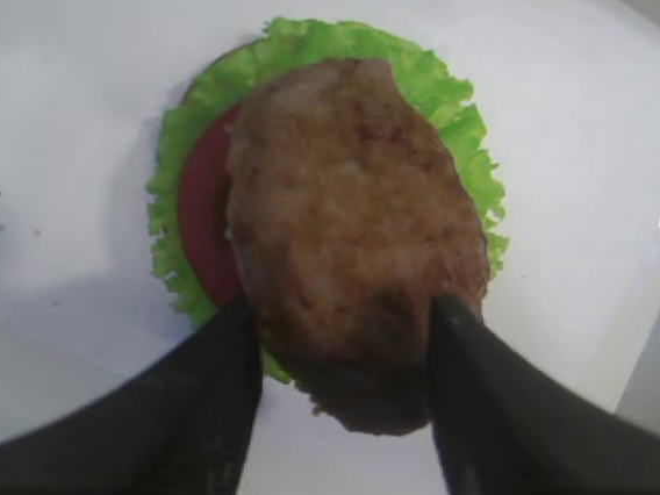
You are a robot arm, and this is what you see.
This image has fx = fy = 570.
Sideways, where's the brown meat patty at (351, 235) compared to the fingertips (cm)? Just the number. Use signs: + is right.
+0.1
if the hand moves 3.6 centimetres straight ahead, does it still fall short of the tomato slice at (205, 213)
Yes.
In which direction and by how much should the end effector translate sideways to align with the tomato slice at (205, 213) (cm)? Just the number. Count right as positive.
-4.0
In the gripper's frame of reference, is the brown meat patty at (351, 235) up or down from the jaws' axis, and how much (cm)? Just the number. Positive means down.
-2.4
